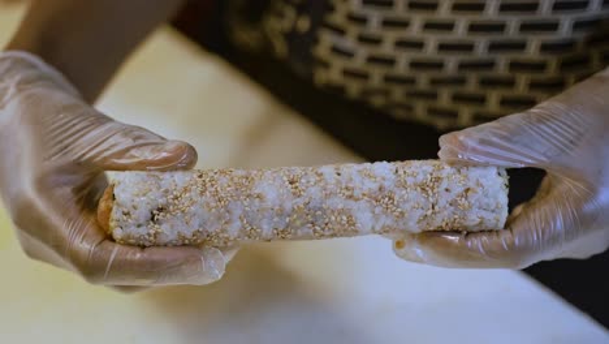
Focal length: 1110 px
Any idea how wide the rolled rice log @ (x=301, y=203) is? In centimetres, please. 3.4 cm.
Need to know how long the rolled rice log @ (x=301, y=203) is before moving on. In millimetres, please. 198 mm.
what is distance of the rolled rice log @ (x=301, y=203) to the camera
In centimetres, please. 54.0 cm.
